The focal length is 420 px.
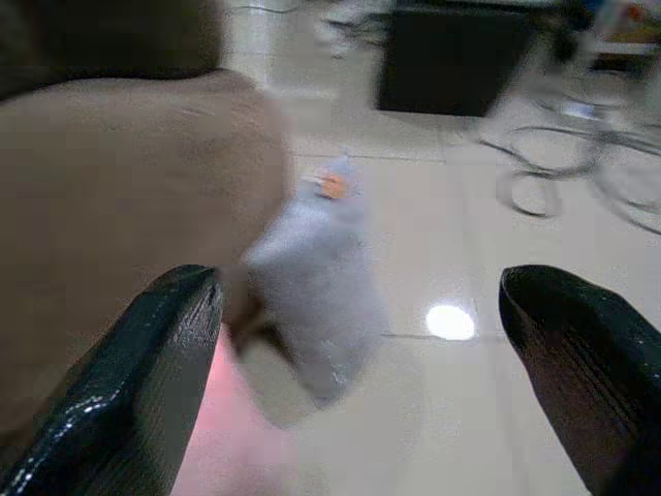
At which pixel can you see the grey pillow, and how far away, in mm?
(311,279), 579 mm

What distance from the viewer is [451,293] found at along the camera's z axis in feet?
3.011

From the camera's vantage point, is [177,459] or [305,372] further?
[305,372]

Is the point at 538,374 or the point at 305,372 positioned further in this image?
the point at 305,372

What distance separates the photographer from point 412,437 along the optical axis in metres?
0.741

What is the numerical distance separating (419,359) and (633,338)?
806 mm

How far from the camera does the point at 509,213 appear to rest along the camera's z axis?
3.491 feet

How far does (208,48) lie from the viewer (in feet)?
2.441

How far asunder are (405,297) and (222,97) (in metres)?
0.538

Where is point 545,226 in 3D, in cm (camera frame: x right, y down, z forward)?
(53.9, -4.5, 104.1)

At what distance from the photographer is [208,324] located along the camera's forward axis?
0.307ft

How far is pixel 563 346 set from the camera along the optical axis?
0.253ft

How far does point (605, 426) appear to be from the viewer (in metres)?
0.067

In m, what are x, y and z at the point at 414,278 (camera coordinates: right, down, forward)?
(0.191, 0.075, 0.938)

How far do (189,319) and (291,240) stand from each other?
0.470 metres

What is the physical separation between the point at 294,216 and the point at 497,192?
727 millimetres

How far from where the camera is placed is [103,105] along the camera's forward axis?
26.84 inches

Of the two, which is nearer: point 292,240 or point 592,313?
point 592,313
